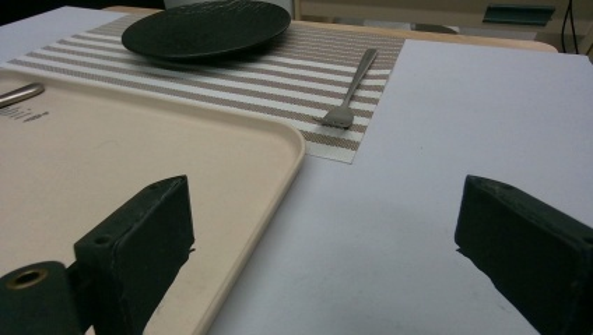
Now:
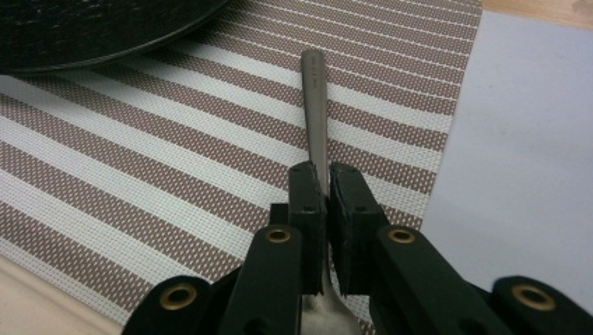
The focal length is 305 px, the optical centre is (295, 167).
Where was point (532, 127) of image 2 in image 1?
[429, 73]
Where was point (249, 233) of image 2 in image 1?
[302, 106]
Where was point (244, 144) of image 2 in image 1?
[293, 83]
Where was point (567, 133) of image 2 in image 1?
[445, 73]
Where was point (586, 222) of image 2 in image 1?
[452, 97]
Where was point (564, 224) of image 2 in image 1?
[442, 97]
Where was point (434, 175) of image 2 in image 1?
[384, 87]
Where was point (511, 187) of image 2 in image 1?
[419, 89]
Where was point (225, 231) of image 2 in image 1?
[291, 106]
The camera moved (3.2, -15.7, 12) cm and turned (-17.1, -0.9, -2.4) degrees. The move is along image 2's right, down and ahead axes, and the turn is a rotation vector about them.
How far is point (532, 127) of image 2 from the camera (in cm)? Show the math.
Match in image 1: (429, 73)
Lens distortion: small
With the camera's turn undone = (429, 73) rotated by (17.1, 0.9, 2.4) degrees = (462, -35)
Parallax in y = -35 - 127 = -162 px
Pixels from centre = -35 - 167 = -202 px
Depth = (focal length * move down - pixels from centre * move ahead) / parallax = (305 * (-15.7) - (-202) * 12) / (-162) = (-4788.5 - (-2424)) / (-162) = -2364.5 / (-162) = 14.6 cm
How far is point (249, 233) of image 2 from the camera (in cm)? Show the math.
Match in image 1: (302, 106)
Lens distortion: small
With the camera's turn undone = (302, 106) rotated by (17.1, 0.9, 2.4) degrees = (313, 2)
Parallax in y = 2 - 233 = -231 px
Pixels from centre = 2 - 167 = -165 px
Depth = (focal length * move down - pixels from centre * move ahead) / parallax = (305 * (-15.7) - (-165) * 12) / (-231) = (-4788.5 - (-1980)) / (-231) = -2808.5 / (-231) = 12.2 cm
